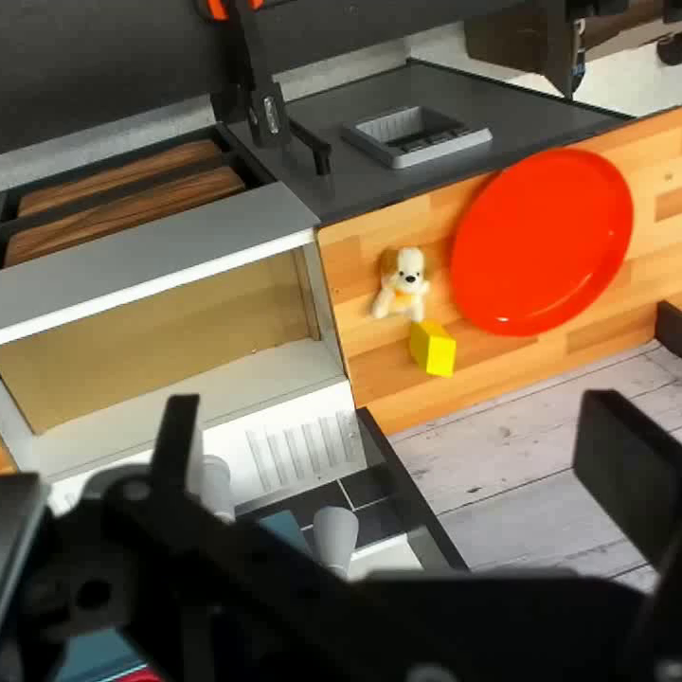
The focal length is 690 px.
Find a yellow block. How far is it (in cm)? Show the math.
Location: (433, 348)
Edge pixels: (432, 321), (432, 375)
Size in the image = 375 - 321 = 54 px
Real size ≈ 5.1 cm
Distance = focal length × real size / size in the image = 690 × 5.1 / 54 = 65.2 cm
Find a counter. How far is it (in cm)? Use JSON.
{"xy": [672, 227], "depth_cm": 68.0}
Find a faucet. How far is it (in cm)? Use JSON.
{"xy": [334, 538], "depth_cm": 56.4}
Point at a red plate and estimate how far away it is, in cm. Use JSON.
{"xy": [539, 242], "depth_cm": 64.3}
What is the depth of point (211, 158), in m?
0.919
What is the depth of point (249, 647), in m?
0.090
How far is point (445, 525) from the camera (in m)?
0.619
